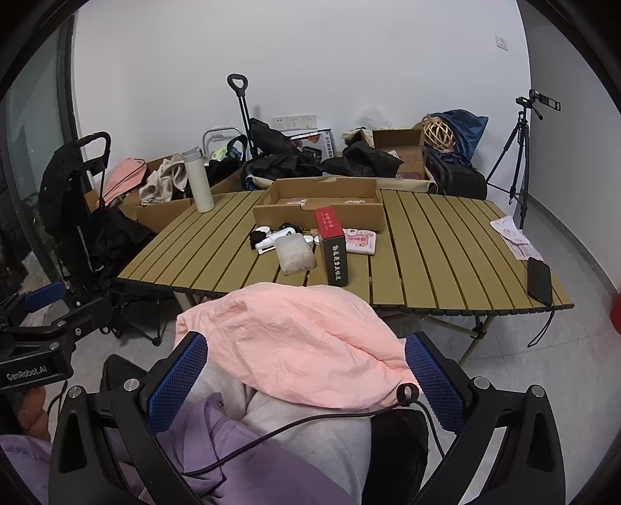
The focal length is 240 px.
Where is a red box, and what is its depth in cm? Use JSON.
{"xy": [332, 244], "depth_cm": 35.8}
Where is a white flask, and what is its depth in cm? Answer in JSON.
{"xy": [198, 180], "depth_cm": 68.8}
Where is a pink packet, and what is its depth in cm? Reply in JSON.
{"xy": [358, 241], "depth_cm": 49.8}
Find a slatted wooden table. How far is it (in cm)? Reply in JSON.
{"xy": [434, 248], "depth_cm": 48.0}
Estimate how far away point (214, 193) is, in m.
0.96
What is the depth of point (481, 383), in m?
0.06
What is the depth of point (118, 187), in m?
1.14
